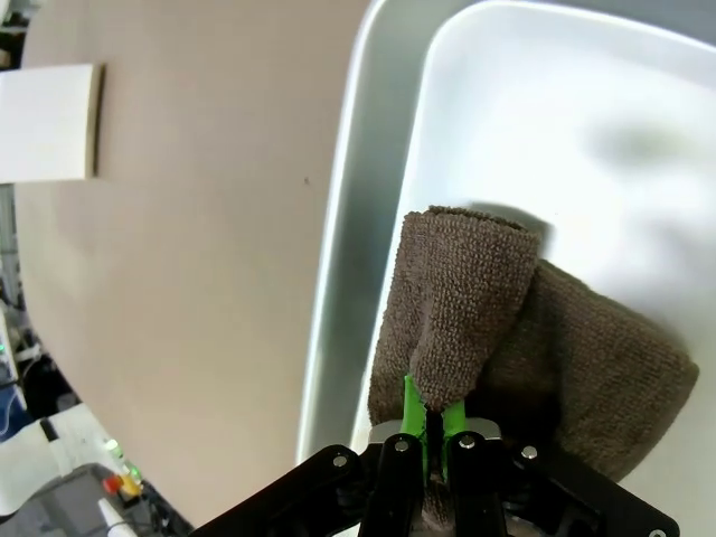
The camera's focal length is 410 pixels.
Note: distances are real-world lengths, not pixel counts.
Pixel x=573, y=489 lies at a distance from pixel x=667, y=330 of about 7.6 centimeters.
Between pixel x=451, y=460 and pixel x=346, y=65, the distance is 15.2 centimeters.
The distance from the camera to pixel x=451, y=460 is 9.2 centimeters.
